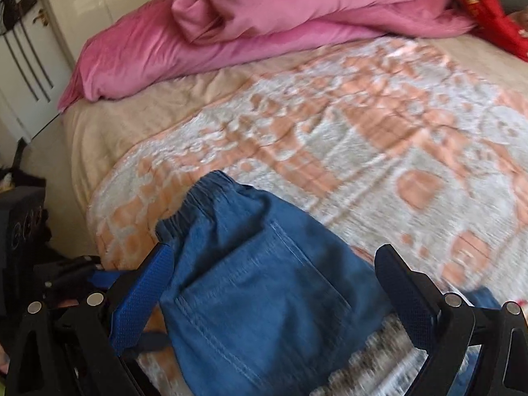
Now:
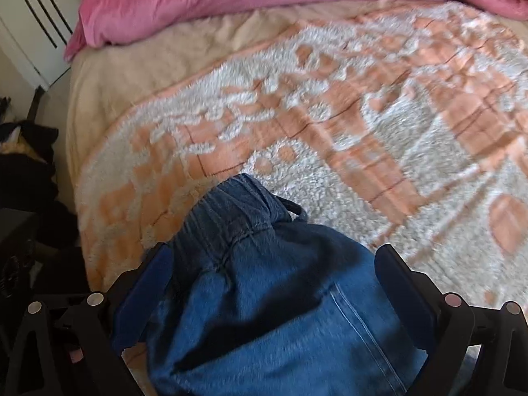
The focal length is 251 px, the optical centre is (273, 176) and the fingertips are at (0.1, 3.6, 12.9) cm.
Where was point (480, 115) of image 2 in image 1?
[387, 121]
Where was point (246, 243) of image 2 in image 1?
[221, 197]
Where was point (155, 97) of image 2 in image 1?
[150, 139]
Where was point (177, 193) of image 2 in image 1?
[174, 197]
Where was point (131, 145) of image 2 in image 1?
[136, 172]
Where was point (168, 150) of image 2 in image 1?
[166, 171]
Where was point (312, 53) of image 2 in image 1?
[262, 99]
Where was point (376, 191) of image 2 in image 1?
[307, 181]
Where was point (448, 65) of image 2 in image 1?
[366, 91]
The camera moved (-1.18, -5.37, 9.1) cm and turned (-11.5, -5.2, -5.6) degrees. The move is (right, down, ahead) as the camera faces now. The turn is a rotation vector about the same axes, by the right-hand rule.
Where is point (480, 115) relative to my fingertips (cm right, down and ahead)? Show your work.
Same point in image 1: (387, 121)
Lens distortion: too large to triangulate
Estimated depth: about 17.1 cm
Right of the camera: about 19.4 cm
Down from the camera: about -5.8 cm
Offset = (right, down, depth) - fingertips = (19.4, -5.8, 17.1) - (0.1, 3.6, 12.9) = (19.3, -9.4, 4.2) cm
Between the fingers? no
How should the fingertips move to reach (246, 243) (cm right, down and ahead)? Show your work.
Same point in image 1: (221, 197)
Lens distortion: small
Without the rotation = (221, 197) rotated by (11.5, 5.2, 5.6) degrees = (245, 143)
Shift in y = 143 - 243 = -100 px
Pixels from centre = 143 - 176 = -33 px
Depth = (focal length * move down - pixels from centre * move ahead) / shift = (251 * (-5.37) - (-33) * 9.1) / (-100) = (-1347.87 - (-300.3)) / (-100) = -1047.57 / (-100) = 10.5 cm
Right of the camera = (x - centre x) * depth / focal length = (246 - 273) * 10.5 / 251 = -1.1 cm
Down from the camera = (y - centre y) * depth / focal length = (243 - 176) * 10.5 / 251 = 2.8 cm
Offset = (right, down, depth) - fingertips = (-1.1, 2.8, 10.5) - (0.1, 3.6, 12.9) = (-1.2, -0.8, -2.4) cm
Between the fingers? maybe
